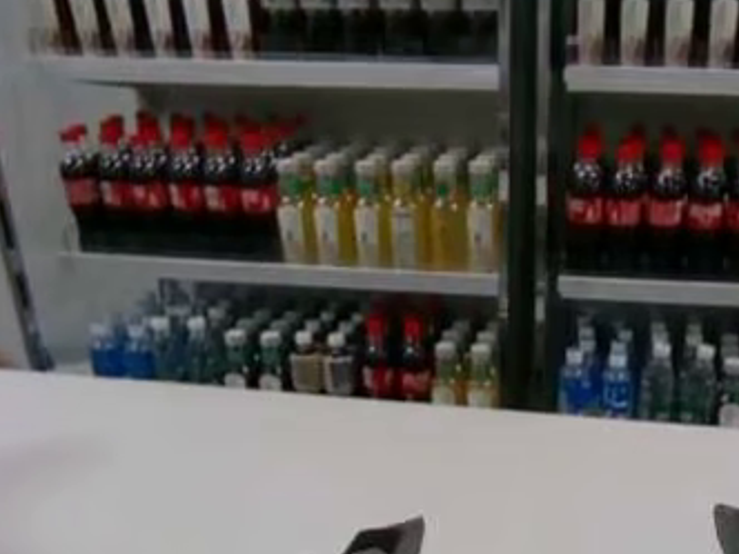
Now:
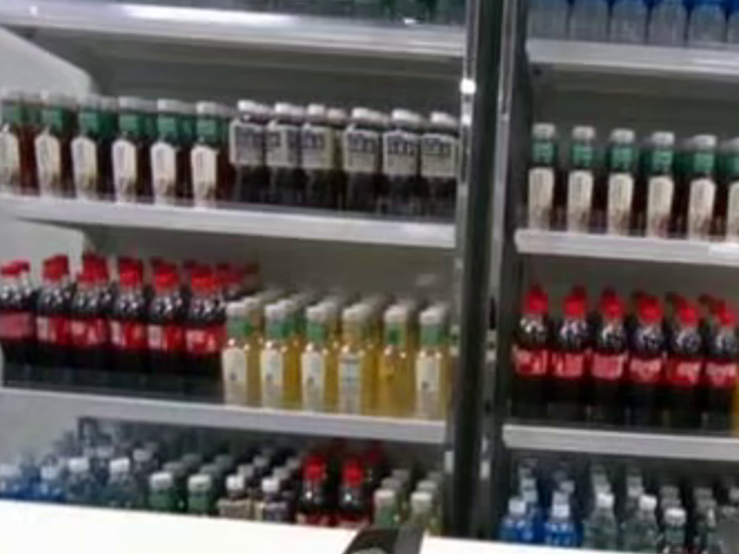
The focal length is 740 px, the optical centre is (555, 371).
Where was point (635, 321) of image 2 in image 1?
[695, 163]
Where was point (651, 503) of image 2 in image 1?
[709, 353]
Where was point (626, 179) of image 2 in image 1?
[686, 0]
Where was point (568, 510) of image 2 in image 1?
[626, 360]
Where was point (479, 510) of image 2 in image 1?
[538, 356]
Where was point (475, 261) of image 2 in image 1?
[524, 105]
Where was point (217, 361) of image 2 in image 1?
[273, 220]
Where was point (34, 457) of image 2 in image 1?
[121, 316]
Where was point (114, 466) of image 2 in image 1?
[192, 324]
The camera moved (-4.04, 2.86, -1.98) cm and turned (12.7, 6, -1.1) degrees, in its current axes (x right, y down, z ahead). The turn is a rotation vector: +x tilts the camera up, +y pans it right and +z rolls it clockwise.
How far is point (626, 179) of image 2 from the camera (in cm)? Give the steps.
In image 1: (686, 0)
Lens distortion: small
Corrected for the turn = (686, 0) rotated by (-12.7, -6, 1.1) degrees = (605, 192)
Shift in x = 605 − 626 = -21 px
Pixels from centre = 605 − 555 = 50 px
Depth = (focal length × move right − pixels from centre × move ahead) / shift = (740 × (-4.04) − 50 × (-1.98)) / (-21) = (-2989.6 − (-99)) / (-21) = -2890.6 / (-21) = 137.6 cm
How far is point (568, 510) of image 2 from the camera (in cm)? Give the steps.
In image 1: (626, 360)
Lens distortion: small
Corrected for the turn = (626, 360) rotated by (-12.7, -6, 1.1) degrees = (547, 527)
Shift in x = 547 − 568 = -21 px
Pixels from centre = 547 − 555 = -8 px
Depth = (focal length × move right − pixels from centre × move ahead) / shift = (740 × (-4.04) − (-8) × (-1.98)) / (-21) = (-2989.6 − 15.84) / (-21) = -3005.44 / (-21) = 143.1 cm
